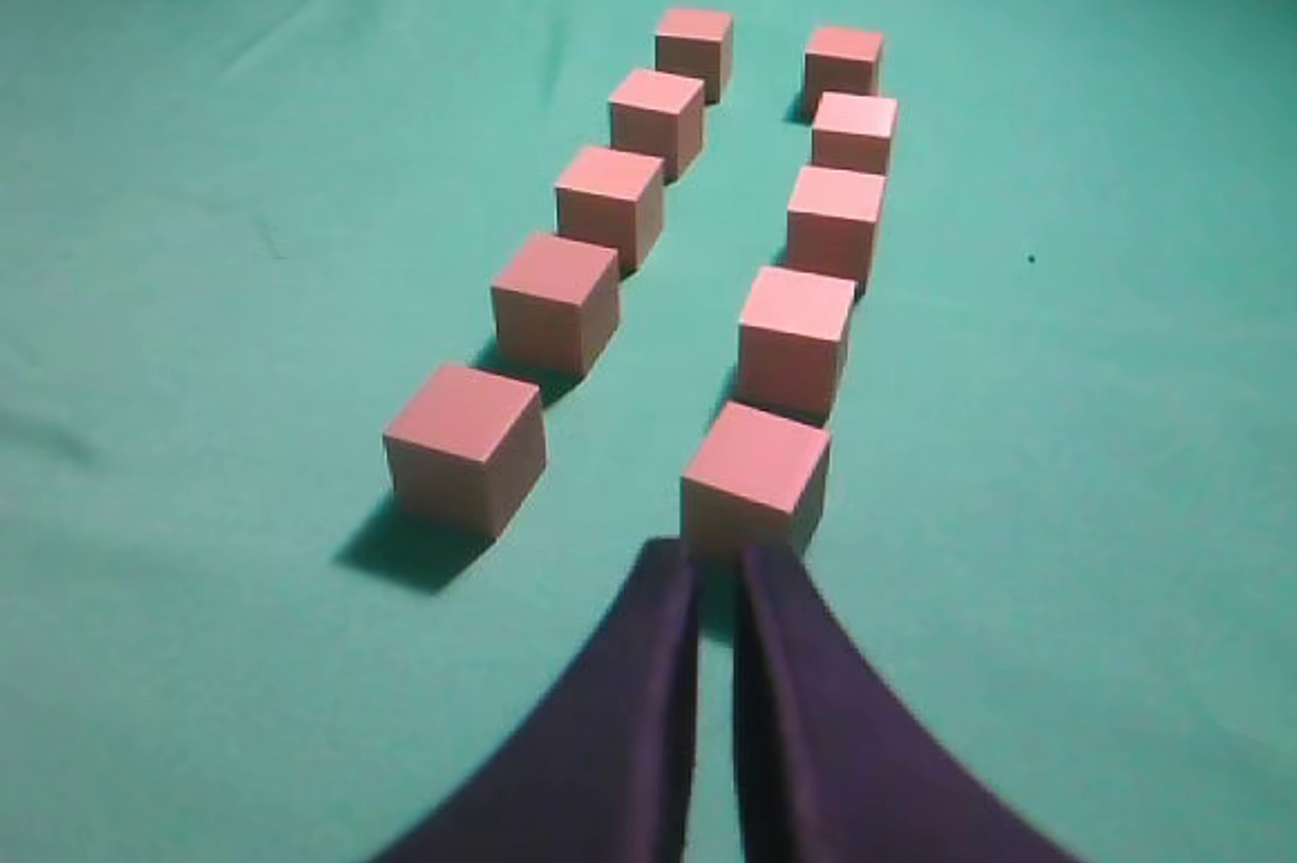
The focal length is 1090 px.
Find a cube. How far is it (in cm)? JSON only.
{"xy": [464, 443], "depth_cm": 27.3}
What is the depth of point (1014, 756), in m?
0.24
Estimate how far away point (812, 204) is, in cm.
37.2
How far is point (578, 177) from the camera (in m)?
0.38
